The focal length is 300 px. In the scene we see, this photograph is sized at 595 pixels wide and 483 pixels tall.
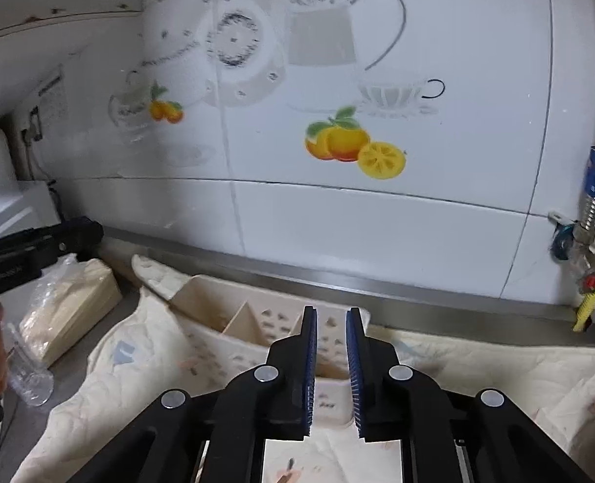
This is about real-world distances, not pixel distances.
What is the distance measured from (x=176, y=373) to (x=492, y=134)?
1.523 ft

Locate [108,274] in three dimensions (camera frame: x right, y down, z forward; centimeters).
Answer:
(-36.4, 6.3, 49.2)

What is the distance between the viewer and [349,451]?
26.4 cm

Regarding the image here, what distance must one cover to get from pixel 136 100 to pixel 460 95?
15.61 inches

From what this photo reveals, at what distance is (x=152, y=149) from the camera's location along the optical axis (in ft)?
1.24

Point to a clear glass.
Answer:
(30, 372)

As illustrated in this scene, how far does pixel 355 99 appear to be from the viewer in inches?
9.79

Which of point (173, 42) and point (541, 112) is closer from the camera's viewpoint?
point (541, 112)

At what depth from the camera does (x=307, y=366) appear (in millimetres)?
84

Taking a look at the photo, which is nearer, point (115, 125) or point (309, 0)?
point (309, 0)

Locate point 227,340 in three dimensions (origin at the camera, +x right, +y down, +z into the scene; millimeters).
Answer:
(-62, 85, 247)

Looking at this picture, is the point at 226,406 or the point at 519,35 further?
the point at 519,35

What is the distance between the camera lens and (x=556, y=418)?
0.721ft

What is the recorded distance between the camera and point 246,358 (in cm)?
25.4

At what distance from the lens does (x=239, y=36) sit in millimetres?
254

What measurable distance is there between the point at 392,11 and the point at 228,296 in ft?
1.06

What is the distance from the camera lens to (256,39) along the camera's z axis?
25.0 centimetres

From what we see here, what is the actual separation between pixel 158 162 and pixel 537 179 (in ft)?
1.50
